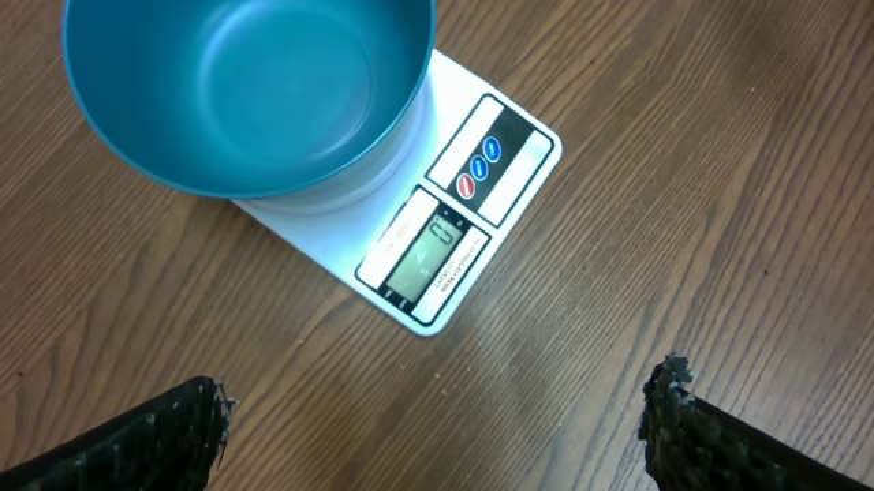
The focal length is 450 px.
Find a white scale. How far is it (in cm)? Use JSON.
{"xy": [402, 224], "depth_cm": 26.6}
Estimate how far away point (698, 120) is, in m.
0.298
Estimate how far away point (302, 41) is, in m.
0.263
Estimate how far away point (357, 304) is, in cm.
28.1
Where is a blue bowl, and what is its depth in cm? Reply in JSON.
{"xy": [241, 93], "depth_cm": 25.8}
